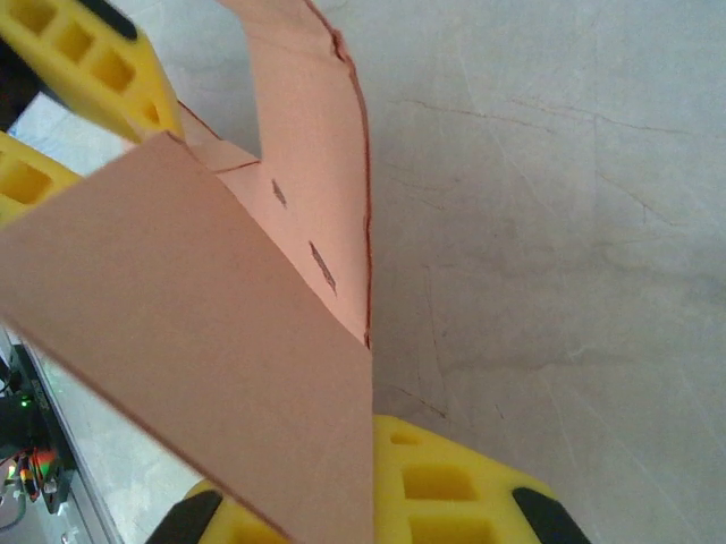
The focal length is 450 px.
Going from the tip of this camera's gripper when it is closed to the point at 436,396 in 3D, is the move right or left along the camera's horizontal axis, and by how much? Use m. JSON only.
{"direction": "right", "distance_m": 0.029}

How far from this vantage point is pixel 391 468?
70 millimetres

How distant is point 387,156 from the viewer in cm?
19.0

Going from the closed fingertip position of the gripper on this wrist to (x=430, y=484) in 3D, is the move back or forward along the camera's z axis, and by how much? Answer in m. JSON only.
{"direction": "back", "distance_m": 0.021}

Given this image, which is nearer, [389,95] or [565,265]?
[565,265]

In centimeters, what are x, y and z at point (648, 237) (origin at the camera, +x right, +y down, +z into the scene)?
(8.6, -1.1, 13.1)

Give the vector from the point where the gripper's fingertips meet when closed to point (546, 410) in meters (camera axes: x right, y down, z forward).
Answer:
(0.062, 0.011, 0.056)

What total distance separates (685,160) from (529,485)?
11.1 cm

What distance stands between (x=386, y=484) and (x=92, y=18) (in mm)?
149

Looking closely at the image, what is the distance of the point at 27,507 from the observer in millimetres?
493

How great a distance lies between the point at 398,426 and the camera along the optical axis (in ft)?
0.279

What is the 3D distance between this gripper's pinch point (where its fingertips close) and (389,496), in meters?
0.031

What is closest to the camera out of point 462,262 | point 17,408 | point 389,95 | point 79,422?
point 462,262

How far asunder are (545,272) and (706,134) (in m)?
0.058

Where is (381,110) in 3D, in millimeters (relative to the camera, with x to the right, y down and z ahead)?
(10, -71, 192)

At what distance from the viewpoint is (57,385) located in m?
0.450

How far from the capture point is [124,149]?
0.354 meters

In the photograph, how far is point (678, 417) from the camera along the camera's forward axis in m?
0.126

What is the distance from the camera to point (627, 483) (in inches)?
5.25

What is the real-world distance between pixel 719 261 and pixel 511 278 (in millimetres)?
58

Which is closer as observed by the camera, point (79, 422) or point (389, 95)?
point (389, 95)

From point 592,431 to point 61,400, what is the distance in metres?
0.485

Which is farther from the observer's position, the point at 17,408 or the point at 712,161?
the point at 17,408

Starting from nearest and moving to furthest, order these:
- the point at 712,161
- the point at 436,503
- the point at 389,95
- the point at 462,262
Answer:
the point at 436,503 → the point at 712,161 → the point at 462,262 → the point at 389,95

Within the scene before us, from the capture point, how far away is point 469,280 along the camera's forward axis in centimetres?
16.7

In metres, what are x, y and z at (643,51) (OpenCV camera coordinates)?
(0.085, -0.066, 0.131)

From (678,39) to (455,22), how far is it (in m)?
0.076
